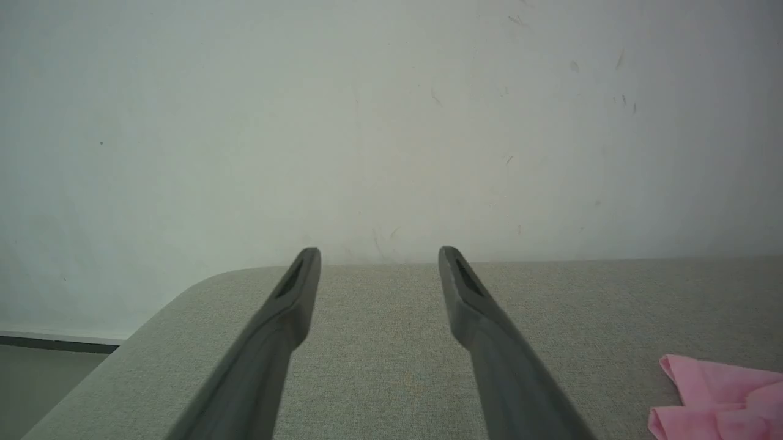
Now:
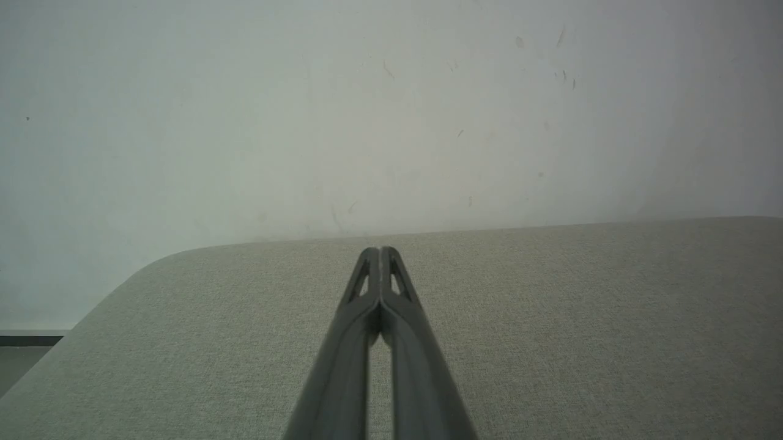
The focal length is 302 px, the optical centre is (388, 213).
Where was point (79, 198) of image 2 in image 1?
[140, 216]
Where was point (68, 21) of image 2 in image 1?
[141, 56]
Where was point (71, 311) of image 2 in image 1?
[124, 323]
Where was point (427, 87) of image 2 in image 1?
[474, 113]
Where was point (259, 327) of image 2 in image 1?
[302, 357]
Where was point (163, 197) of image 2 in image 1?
[215, 218]
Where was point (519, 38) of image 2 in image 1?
[572, 62]
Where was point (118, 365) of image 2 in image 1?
[165, 385]
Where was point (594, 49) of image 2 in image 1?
[655, 71]
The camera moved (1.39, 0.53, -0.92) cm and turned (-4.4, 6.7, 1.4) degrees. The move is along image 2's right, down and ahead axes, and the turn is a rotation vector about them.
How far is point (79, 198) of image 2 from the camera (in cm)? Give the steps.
Match in image 1: (140, 216)
Lens distortion: too large to triangulate
Depth ≈ 58.0 cm
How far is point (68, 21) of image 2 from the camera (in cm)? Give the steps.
Match in image 1: (141, 56)
Lens distortion: too large to triangulate
Depth ≈ 42.8 cm
